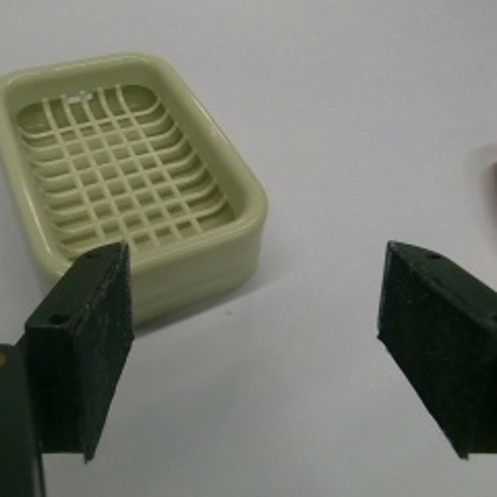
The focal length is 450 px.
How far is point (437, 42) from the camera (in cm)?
31.5
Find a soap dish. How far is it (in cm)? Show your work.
Position in the image: (127, 181)
Edge pixels: (21, 216), (233, 146)
Apparent size = sqrt((233 - 21)^2 + (216 - 146)^2) = 223 px
Physical size: about 8.4 cm
Distance from the camera = focal length * physical size / apparent size = 450 * 8.4 / 223 = 17.0 cm
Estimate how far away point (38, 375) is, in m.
0.070
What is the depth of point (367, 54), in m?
0.295
